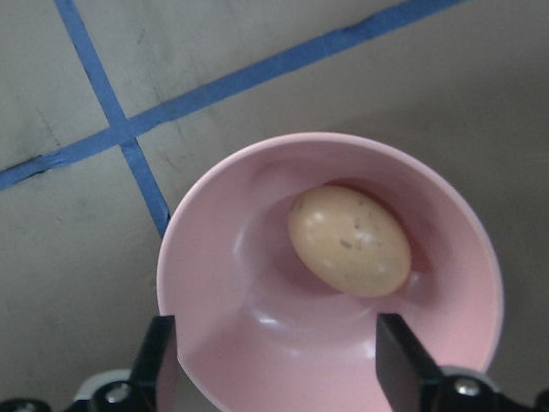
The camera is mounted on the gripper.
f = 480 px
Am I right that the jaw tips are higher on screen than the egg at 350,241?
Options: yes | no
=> no
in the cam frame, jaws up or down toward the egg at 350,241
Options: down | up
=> up
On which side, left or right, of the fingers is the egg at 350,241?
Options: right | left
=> right
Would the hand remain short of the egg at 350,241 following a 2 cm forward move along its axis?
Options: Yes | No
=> Yes
